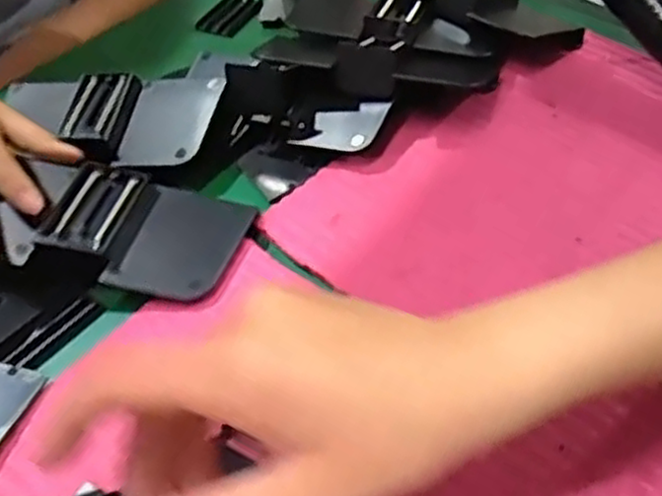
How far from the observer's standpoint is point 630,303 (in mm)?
259

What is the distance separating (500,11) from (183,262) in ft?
0.948

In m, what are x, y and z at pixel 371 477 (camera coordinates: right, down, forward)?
(0.014, 0.068, 0.222)

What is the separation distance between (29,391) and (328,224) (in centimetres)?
17.6

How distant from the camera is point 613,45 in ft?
1.683

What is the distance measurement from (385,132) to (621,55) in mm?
197

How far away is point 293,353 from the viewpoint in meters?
0.223

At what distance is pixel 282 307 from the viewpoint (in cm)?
23.6

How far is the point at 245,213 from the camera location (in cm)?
46.3

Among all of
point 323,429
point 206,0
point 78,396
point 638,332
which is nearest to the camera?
point 323,429

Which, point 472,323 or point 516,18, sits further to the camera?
point 516,18

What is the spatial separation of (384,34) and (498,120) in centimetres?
10.6

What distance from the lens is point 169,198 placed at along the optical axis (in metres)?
0.464

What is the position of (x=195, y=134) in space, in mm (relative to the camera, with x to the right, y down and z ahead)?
(-84, -75, 495)

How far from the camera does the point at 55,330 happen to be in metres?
0.449

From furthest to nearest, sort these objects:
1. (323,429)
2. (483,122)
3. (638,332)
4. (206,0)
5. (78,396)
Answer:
(206,0)
(483,122)
(78,396)
(638,332)
(323,429)

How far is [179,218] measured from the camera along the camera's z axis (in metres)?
0.456

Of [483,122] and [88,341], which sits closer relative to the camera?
[88,341]

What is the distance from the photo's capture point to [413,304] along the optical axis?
409 mm

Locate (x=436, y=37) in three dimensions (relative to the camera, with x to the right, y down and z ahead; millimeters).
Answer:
(77, -153, 506)

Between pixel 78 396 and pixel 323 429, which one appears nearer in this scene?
pixel 323 429

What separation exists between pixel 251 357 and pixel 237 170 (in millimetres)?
304

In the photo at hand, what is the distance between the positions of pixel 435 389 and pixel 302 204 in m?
0.255
